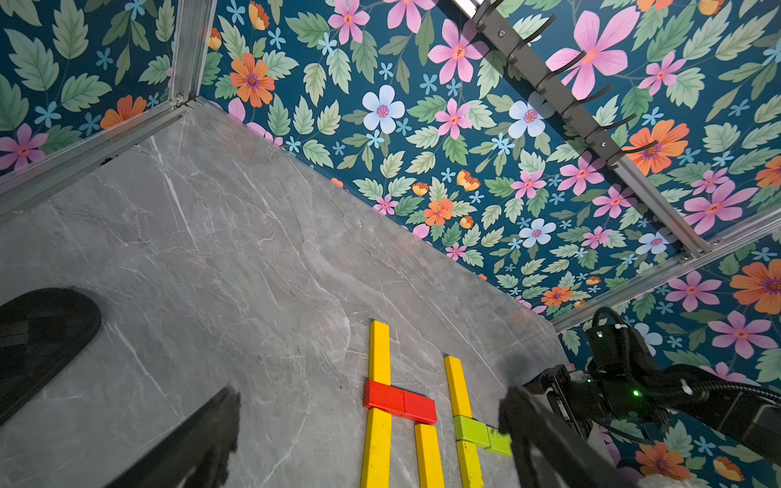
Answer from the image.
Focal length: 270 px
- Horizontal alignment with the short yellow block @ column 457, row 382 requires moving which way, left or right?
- Right
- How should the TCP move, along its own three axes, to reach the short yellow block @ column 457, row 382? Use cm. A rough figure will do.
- Right by 13 centimeters, then down by 32 centimeters, then forward by 25 centimeters
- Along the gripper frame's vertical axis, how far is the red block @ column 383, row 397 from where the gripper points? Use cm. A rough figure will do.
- Down by 25 centimeters
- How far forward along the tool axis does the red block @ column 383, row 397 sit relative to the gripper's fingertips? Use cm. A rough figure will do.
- Approx. 18 centimeters
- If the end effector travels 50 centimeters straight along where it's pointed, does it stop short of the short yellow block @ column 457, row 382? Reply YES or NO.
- NO
